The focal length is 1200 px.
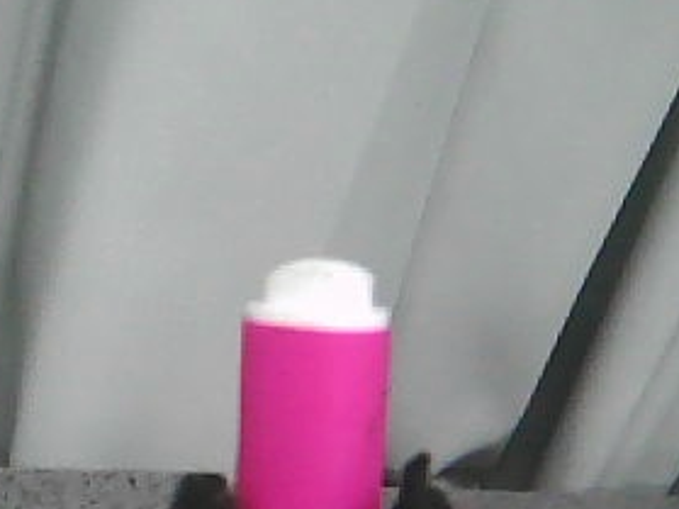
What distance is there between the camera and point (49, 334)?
1.247 ft

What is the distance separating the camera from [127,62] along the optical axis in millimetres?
342

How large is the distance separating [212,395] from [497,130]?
0.143 m

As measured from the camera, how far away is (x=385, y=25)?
34.4 centimetres

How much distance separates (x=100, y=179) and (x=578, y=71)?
18.1cm

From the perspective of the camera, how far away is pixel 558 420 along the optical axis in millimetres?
530

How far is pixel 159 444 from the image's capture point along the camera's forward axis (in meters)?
0.406

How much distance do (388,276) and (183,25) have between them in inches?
4.79

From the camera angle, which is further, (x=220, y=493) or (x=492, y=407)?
(x=492, y=407)

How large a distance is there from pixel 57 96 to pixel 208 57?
0.172 feet

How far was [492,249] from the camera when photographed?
47.1 cm

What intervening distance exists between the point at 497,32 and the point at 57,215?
0.165 metres

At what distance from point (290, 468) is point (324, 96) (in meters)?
0.257

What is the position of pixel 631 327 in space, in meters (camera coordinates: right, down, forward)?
(0.119, 0.030, 0.494)

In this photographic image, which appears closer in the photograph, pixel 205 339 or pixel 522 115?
pixel 205 339

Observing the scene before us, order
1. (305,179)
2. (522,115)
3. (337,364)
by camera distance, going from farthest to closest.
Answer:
(522,115) → (305,179) → (337,364)

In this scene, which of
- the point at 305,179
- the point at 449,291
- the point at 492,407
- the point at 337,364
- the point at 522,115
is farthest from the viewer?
the point at 492,407

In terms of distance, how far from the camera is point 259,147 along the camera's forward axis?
0.356 m

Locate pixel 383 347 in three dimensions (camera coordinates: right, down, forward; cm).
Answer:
(0.4, 0.8, 10.6)

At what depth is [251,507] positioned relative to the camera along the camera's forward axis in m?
0.104

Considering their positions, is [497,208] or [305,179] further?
[497,208]

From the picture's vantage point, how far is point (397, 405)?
1.661 feet

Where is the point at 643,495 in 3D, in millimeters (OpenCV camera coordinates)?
(134, 106, 536)
